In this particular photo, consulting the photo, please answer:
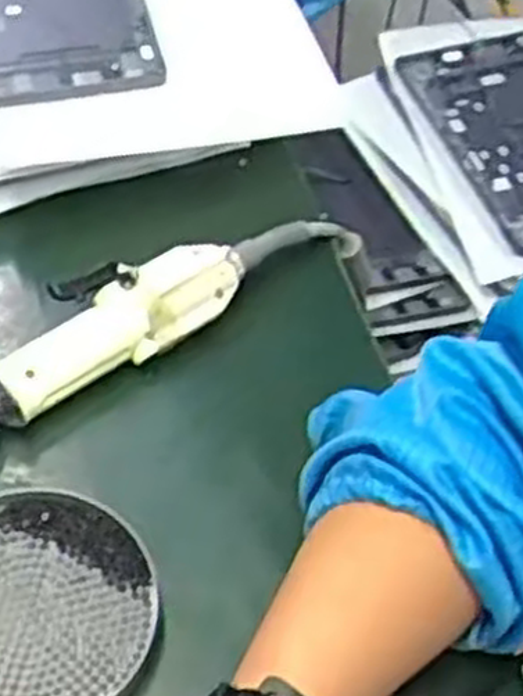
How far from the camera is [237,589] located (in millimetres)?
502

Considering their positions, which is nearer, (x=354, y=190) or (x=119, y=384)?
(x=119, y=384)

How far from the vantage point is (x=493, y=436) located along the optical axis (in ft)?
1.518

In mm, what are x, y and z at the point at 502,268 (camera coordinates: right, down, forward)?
(179, -59, 815)

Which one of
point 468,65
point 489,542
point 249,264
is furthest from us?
point 468,65

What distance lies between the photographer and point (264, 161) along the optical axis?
65.7cm

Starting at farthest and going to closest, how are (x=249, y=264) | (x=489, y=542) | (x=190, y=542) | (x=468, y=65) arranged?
(x=468, y=65) > (x=249, y=264) > (x=190, y=542) > (x=489, y=542)

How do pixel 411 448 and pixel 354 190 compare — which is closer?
pixel 411 448

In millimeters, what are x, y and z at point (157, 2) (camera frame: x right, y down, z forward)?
(-79, -262, 823)

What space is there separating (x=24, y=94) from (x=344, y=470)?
307mm

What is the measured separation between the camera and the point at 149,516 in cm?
51.9

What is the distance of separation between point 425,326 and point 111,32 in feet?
1.053

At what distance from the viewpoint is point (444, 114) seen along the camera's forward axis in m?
0.927

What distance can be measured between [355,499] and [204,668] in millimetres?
101

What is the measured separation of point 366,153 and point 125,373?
0.400 metres

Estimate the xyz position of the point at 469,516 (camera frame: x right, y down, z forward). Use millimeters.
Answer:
(82, 67, 434)

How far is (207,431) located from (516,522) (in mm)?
177

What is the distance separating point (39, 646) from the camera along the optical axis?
473 mm

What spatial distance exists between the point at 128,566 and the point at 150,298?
5.64 inches

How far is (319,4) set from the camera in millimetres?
1254

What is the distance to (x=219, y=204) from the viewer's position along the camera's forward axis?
0.675 metres

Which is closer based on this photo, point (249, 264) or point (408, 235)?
point (249, 264)

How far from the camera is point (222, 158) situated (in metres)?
0.652
